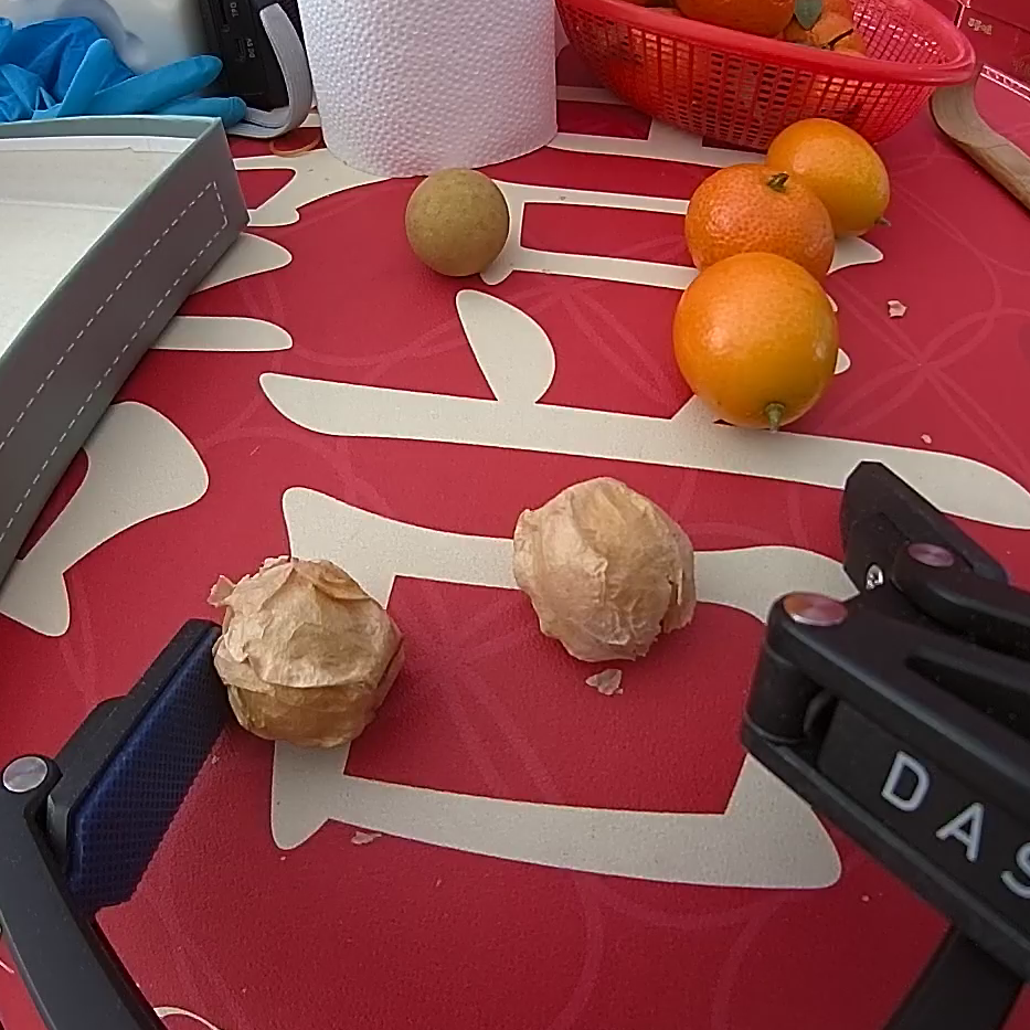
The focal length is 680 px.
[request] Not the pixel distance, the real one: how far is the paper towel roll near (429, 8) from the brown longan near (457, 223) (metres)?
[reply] Estimated: 0.065m.
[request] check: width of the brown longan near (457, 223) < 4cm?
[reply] Yes.
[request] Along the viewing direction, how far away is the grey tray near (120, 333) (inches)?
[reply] About 5.5in from the camera.
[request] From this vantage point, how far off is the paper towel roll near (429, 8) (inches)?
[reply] 6.1in, roughly.
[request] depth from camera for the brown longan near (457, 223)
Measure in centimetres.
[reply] Depth: 15.3cm.
